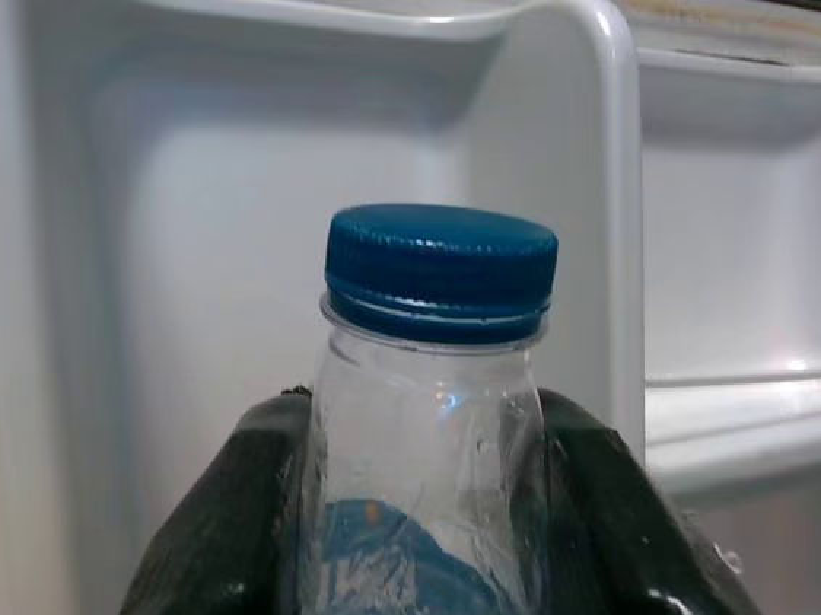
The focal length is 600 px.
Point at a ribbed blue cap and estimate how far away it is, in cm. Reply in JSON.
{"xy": [441, 268], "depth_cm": 6.7}
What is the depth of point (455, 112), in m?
0.174
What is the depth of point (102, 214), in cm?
14.2
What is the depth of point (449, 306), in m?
0.069
